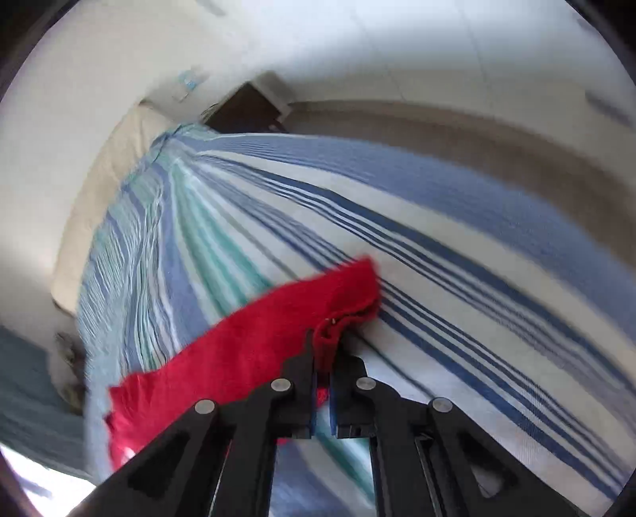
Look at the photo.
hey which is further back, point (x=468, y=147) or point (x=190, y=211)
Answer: Point (x=468, y=147)
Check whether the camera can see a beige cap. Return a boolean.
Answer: False
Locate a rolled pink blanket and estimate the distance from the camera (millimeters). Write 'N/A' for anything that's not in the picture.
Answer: N/A
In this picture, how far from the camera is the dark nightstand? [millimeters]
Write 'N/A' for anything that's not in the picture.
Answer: 1125 mm
